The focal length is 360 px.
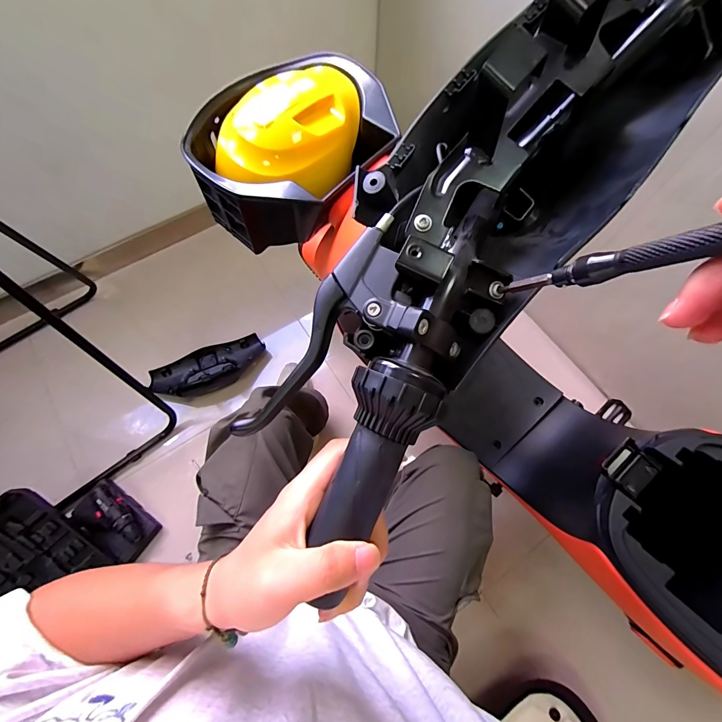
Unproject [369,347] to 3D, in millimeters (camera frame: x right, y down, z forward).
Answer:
(5, -8, 223)

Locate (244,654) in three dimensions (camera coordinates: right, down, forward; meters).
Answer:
(-0.094, 0.236, 0.292)

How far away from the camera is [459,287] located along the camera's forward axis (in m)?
0.218

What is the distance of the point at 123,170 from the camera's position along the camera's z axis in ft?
3.609

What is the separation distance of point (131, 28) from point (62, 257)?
2.132ft

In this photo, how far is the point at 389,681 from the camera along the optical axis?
1.060 ft

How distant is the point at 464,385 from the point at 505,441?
159mm

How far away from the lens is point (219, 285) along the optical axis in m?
1.501

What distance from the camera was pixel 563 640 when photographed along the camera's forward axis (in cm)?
85.6

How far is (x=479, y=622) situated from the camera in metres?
0.930

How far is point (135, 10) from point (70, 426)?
1405 millimetres

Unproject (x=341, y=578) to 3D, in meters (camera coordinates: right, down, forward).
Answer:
(-0.010, 0.110, 0.183)

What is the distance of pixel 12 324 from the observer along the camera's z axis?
4.257 ft

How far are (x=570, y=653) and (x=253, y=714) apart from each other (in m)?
0.936

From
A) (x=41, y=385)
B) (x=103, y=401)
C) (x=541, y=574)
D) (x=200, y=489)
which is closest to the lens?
(x=200, y=489)

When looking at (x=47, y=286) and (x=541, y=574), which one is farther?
(x=47, y=286)

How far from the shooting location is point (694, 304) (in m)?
0.137

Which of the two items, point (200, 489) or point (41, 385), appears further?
point (41, 385)

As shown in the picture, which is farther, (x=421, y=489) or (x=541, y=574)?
(x=541, y=574)

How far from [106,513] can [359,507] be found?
3.390 feet

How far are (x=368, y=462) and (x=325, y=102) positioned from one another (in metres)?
0.548

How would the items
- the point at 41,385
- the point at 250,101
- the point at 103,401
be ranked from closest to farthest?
the point at 250,101
the point at 41,385
the point at 103,401

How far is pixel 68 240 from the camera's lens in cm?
107.6
